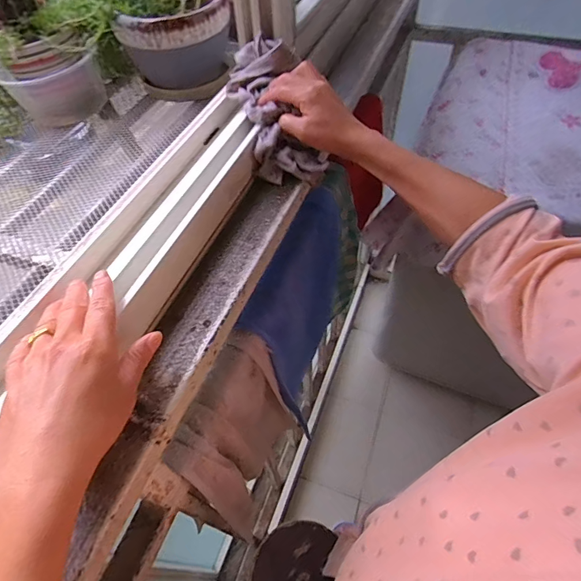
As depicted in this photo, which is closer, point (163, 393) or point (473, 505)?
point (473, 505)

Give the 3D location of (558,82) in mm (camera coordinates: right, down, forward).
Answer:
(590, -458, 874)

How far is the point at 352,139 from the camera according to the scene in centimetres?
40.7

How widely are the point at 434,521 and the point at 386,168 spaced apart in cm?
31.5

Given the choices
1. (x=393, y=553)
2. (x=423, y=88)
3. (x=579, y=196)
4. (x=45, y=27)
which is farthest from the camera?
(x=423, y=88)

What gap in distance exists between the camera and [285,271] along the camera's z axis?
0.532 m

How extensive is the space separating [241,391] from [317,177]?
0.871 ft

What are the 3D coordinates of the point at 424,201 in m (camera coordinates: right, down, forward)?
(0.136, -0.090, 0.401)

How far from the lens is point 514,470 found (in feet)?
0.804

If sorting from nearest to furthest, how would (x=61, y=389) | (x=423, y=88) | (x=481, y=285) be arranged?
(x=61, y=389), (x=481, y=285), (x=423, y=88)

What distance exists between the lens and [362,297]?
1661 millimetres

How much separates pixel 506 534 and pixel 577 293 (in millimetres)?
168

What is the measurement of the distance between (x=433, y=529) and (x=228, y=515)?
315mm

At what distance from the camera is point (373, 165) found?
0.414 meters

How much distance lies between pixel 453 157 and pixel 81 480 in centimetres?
83.3

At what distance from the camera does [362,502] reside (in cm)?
124.2

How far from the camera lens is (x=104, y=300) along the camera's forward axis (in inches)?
10.90

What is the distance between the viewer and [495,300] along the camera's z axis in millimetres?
349

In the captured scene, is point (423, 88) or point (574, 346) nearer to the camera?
point (574, 346)

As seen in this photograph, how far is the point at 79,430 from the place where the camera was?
0.726 feet

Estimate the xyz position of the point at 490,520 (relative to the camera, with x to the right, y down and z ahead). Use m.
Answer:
(0.120, 0.139, 0.239)

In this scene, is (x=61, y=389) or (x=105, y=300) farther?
(x=105, y=300)

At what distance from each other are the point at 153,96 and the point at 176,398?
55.1 centimetres
